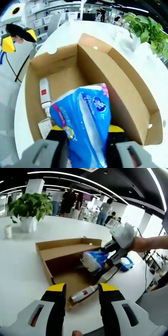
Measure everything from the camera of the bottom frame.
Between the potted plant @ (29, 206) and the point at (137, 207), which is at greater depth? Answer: the point at (137, 207)
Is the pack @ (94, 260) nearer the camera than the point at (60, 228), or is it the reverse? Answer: the pack @ (94, 260)
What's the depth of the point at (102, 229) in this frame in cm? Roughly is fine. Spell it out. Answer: one hundred five centimetres
